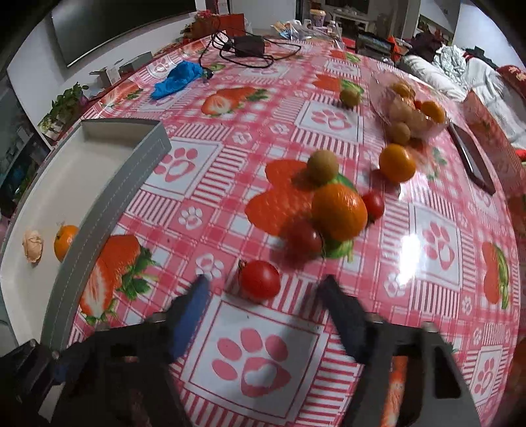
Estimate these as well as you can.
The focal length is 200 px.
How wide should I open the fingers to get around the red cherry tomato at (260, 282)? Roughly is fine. 2 cm
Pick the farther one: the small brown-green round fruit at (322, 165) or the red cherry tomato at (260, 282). the small brown-green round fruit
